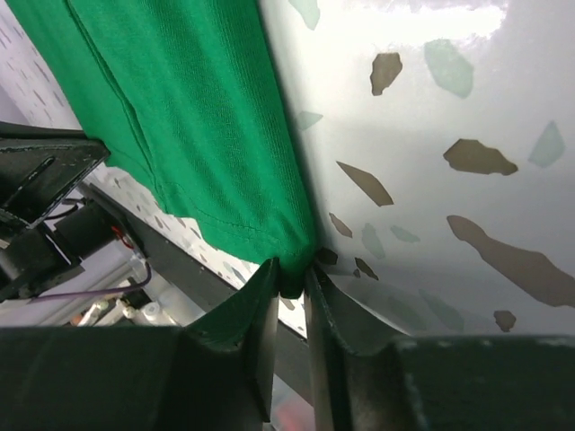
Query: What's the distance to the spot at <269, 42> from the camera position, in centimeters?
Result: Roughly 8.8 cm from the viewpoint.
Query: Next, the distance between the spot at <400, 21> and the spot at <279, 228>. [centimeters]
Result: It's about 7.6 cm.
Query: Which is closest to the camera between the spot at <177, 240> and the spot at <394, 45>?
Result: Closer: the spot at <394, 45>
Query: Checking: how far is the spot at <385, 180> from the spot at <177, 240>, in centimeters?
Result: approx 25.9 cm
